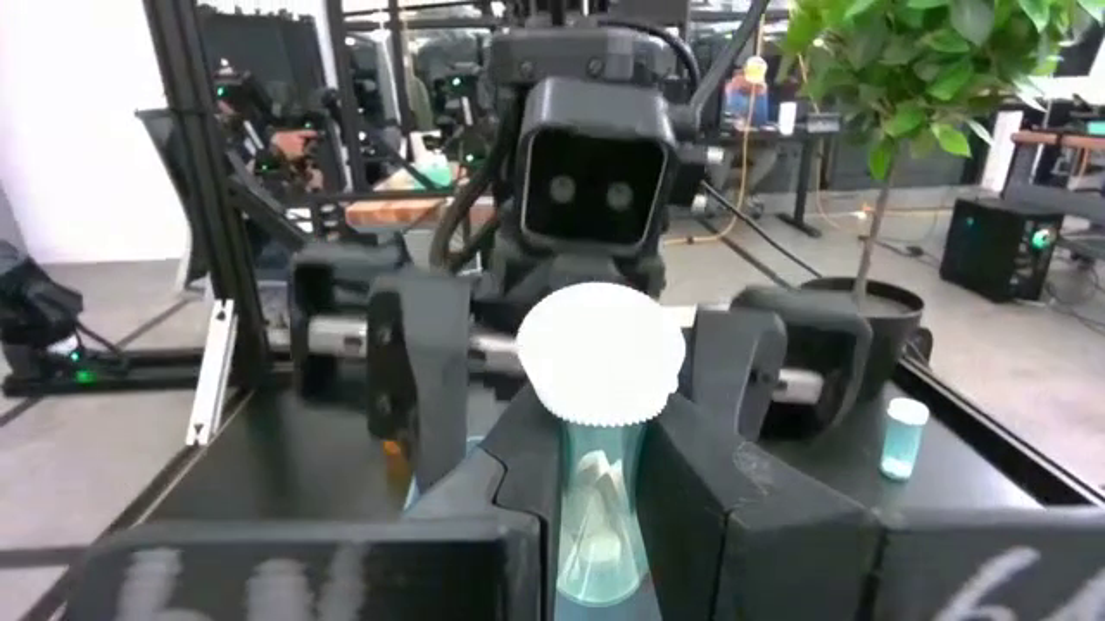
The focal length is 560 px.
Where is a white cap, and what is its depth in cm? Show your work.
Location: (599, 337)
Edges: (518, 354), (684, 354)
Size in pixels = 684 - 518 = 166 px
Actual size ~ 2.4 cm
Distance from the camera = focal length * actual size / size in pixels = 560 * 2.4 / 166 = 8.1 cm
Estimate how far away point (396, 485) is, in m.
0.47
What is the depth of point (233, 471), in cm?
49.2
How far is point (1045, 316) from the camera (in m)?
2.67
